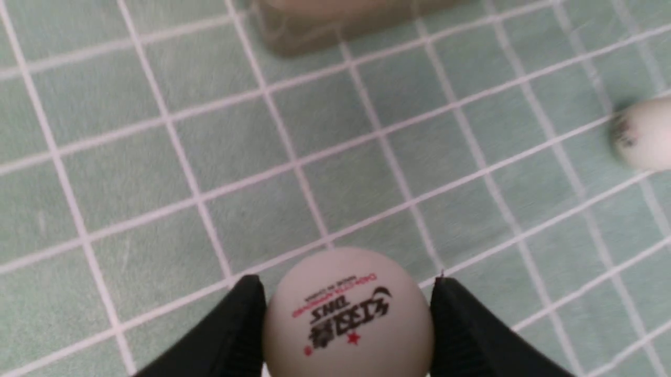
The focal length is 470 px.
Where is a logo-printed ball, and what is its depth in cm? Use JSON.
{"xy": [349, 313], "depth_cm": 9.6}
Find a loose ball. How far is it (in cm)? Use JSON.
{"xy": [642, 135], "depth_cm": 25.8}
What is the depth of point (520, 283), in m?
0.24
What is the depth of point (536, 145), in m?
0.26
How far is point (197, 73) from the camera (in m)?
0.21
